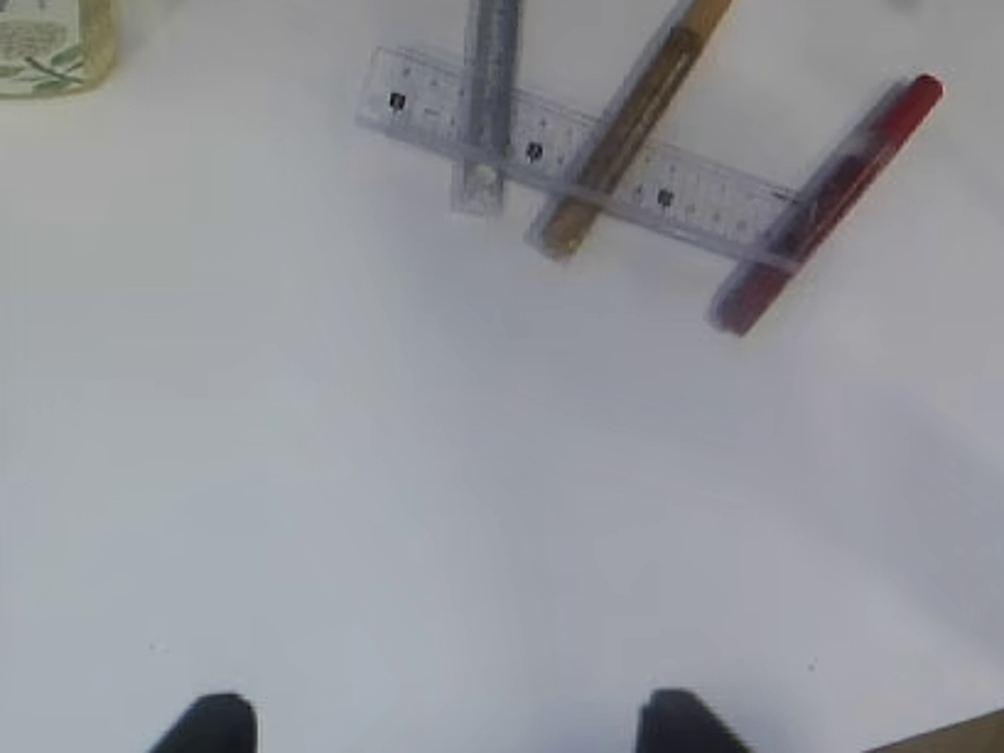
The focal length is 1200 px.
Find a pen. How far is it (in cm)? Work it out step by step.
Location: (902, 111)
Edge pixels: (721, 328), (929, 76)
Size in pixels = √((929 − 721)² + (328 − 76)²) = 327 px
Physical size ≈ 12.8 cm
Depth = focal length × physical size ÷ size in pixels = 1200 × 12.8 ÷ 327 = 47.0 cm
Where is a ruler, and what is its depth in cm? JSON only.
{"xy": [683, 197], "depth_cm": 42.9}
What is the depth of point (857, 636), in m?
0.441
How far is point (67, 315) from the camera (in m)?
0.392
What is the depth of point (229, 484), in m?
0.397
